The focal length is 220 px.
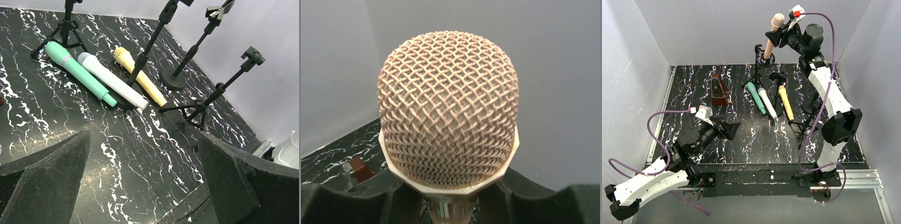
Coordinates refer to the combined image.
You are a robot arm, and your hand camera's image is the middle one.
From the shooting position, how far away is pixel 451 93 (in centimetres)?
6.2

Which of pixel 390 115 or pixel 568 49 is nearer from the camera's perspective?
pixel 390 115

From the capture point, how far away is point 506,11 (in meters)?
0.374

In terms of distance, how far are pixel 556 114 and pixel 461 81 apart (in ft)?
1.236

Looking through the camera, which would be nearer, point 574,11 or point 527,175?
point 574,11

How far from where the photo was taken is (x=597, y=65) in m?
0.306

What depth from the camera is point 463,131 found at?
0.201 ft

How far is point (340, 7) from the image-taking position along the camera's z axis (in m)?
0.650

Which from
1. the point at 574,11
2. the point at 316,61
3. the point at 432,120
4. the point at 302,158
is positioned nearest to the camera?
the point at 432,120

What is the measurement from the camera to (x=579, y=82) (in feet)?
1.098

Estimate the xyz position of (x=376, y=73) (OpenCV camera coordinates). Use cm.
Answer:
(-28.3, -15.0, 83.4)

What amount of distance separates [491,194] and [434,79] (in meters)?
0.049

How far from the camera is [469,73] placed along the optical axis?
0.214ft

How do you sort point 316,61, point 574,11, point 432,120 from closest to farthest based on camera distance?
point 432,120 < point 574,11 < point 316,61

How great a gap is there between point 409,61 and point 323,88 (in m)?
0.769

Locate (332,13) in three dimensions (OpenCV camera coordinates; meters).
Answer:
(-0.349, -0.289, 0.642)

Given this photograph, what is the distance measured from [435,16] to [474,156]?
499mm

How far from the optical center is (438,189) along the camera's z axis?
7.6cm

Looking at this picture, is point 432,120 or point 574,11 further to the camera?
point 574,11

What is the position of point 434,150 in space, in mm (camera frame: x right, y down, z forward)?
(-5, 11, 63)

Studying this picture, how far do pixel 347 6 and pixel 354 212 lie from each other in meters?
0.765

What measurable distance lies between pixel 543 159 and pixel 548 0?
0.309m

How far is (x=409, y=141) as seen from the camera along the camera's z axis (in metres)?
0.066
